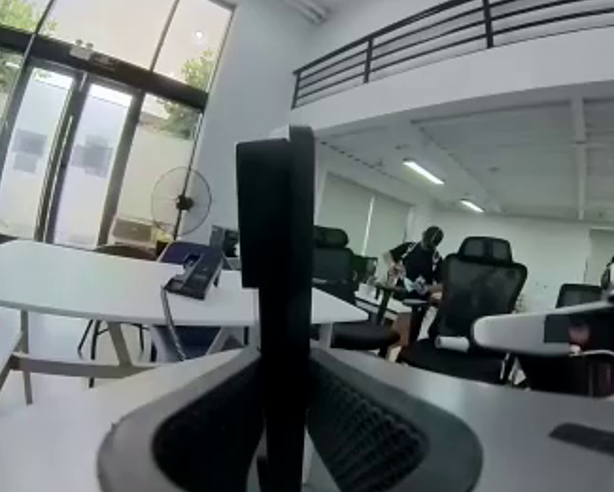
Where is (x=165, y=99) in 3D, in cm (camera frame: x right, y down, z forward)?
(-201.3, -206.7, 343.9)

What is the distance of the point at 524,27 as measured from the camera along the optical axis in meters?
1.774

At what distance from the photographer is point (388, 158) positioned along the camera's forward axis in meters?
4.781

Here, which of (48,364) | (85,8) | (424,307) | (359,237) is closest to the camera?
(48,364)

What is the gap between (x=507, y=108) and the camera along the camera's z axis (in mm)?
2401

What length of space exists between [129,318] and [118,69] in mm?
4049

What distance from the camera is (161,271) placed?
95.4 centimetres

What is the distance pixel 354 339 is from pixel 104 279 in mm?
1379

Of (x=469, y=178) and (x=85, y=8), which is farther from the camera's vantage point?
(x=469, y=178)

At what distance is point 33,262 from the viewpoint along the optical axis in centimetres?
61.8

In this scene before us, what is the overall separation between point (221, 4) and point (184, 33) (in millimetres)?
937

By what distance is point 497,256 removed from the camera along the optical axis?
5.253ft

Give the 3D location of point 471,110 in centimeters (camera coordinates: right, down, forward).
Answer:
(160.4, -125.3, 237.2)

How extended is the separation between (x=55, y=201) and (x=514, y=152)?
19.626 feet

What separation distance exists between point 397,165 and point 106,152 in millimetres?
4775

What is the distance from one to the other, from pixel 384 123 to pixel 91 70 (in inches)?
150.08

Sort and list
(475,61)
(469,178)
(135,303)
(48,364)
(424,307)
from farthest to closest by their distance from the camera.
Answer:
(469,178) → (475,61) → (424,307) → (48,364) → (135,303)

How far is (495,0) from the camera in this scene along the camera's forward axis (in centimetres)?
195.4

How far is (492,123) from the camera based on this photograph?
2784 mm

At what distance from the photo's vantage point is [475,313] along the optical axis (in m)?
1.604

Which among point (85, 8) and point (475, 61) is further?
point (85, 8)

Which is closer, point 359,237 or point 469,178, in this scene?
point 469,178

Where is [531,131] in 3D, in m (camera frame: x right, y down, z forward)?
(2.569, -1.210, 2.639)
